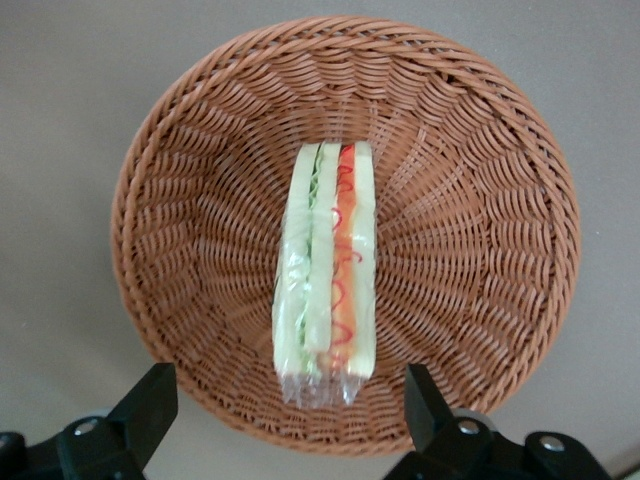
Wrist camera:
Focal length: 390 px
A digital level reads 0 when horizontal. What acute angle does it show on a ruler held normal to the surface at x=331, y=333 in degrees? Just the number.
54

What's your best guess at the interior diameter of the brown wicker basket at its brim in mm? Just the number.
272

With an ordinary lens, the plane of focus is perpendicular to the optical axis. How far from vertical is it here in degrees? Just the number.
73

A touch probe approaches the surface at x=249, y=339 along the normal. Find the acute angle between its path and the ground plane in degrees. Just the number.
75

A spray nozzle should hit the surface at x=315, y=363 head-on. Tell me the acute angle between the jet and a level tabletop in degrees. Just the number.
74

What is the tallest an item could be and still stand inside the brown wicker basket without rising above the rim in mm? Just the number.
46

